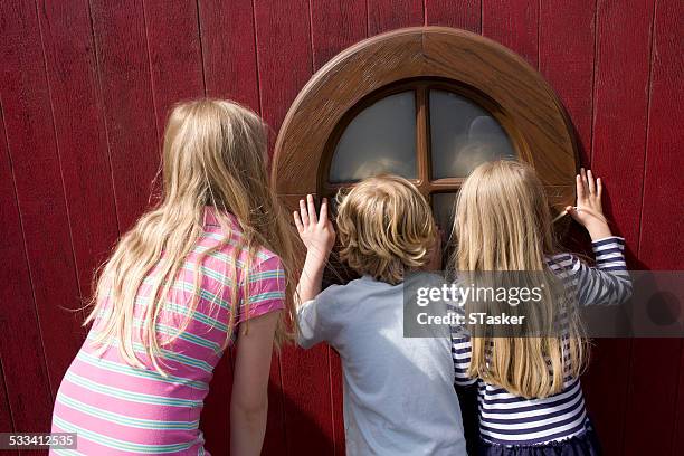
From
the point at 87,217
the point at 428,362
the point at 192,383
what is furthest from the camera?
the point at 87,217

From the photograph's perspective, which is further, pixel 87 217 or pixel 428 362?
pixel 87 217

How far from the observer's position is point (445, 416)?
1.38 meters

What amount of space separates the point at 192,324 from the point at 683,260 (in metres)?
1.32

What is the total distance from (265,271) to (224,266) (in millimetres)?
80

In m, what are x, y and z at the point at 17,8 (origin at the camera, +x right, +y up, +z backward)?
(-0.81, 0.55, -1.52)

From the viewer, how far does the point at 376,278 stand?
1.45 m

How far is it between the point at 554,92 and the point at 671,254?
0.56m

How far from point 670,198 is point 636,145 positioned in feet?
0.57

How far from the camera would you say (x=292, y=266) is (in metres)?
1.43

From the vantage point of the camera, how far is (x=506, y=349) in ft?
4.42

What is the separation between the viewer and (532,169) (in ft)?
4.70

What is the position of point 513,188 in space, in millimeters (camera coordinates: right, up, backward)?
(388, 90, -1372)

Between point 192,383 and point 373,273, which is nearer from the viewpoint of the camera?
point 192,383

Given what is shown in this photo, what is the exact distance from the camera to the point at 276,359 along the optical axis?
5.70ft

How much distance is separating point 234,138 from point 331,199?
46 cm

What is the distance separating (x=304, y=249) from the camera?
5.25 ft

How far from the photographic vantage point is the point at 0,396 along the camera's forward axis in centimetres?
178

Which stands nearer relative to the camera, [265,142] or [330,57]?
[265,142]

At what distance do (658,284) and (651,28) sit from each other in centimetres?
68

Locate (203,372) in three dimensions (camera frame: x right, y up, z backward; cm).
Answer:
(-27, -28, -118)

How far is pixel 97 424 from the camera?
1141mm

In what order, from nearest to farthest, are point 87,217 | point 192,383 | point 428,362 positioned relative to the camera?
point 192,383, point 428,362, point 87,217
